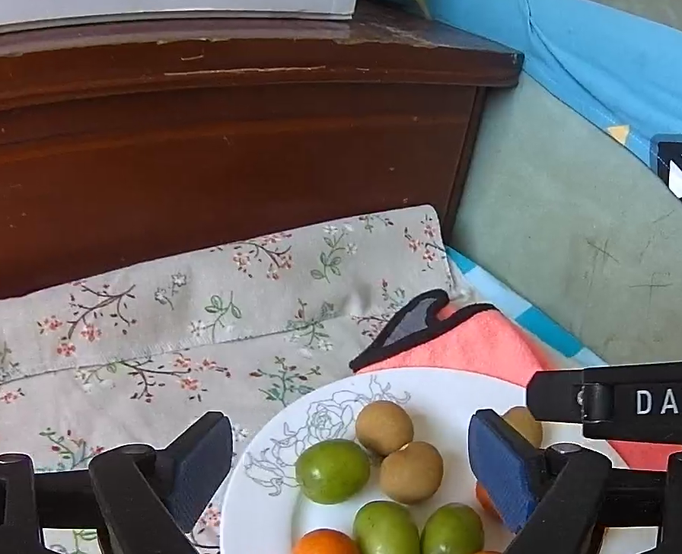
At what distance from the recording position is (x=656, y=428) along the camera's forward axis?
12.5 centimetres

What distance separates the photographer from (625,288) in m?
0.375

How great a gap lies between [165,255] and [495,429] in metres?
0.280

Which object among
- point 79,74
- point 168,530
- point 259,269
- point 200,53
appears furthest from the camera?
point 259,269

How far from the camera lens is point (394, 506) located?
0.222 m

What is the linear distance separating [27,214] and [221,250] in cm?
12.5

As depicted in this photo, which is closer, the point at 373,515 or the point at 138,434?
the point at 373,515

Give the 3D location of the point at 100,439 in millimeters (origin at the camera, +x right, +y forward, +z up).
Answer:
(-122, 260, -81)

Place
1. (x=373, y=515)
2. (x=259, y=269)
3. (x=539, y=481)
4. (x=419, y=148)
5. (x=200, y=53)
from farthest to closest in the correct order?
(x=419, y=148) → (x=259, y=269) → (x=200, y=53) → (x=373, y=515) → (x=539, y=481)

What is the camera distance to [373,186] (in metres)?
0.426

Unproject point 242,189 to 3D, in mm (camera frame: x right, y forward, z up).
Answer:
(-64, 363, 57)

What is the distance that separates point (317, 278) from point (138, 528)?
0.312 m

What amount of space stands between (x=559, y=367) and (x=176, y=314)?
256mm

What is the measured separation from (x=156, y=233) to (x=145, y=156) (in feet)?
0.172

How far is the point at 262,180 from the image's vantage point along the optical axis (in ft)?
1.208

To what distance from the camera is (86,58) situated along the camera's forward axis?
0.253 metres

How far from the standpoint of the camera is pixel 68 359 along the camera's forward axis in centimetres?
29.9

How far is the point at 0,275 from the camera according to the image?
0.300m

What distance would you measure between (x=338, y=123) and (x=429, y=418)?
0.204 m

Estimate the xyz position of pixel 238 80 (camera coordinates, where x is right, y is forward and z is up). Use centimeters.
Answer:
(-5.8, 30.5, 11.1)

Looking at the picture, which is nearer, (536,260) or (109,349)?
(109,349)

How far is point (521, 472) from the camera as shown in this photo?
4.12 inches

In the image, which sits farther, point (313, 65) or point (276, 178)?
point (276, 178)
